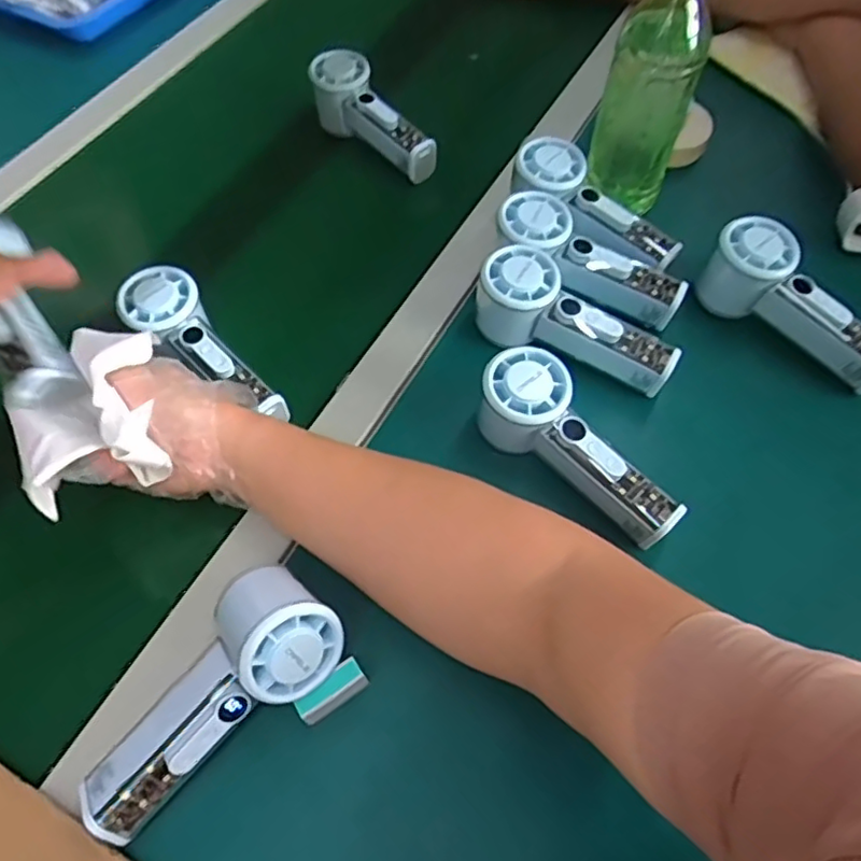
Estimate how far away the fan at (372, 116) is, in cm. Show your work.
Edges: (315, 56), (420, 184)
Real size ~ 15.7 cm
Size in pixels = sqrt((420 - 315)**2 + (184 - 56)**2) = 166 px
Focal length ~ 650 px
Distance = focal length * real size / size in pixels = 650 * 15.7 / 166 = 61.5 cm
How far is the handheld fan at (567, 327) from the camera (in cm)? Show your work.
Edges: (476, 283), (680, 354)
Real size ~ 15.9 cm
Size in pixels = sqrt((680 - 476)**2 + (354 - 283)**2) = 216 px
Distance = focal length * real size / size in pixels = 650 * 15.9 / 216 = 47.8 cm
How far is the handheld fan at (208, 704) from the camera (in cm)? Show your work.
Edges: (313, 596), (84, 826)
Real size ~ 17.7 cm
Size in pixels = sqrt((313 - 84)**2 + (826 - 596)**2) = 325 px
Distance = focal length * real size / size in pixels = 650 * 17.7 / 325 = 35.4 cm
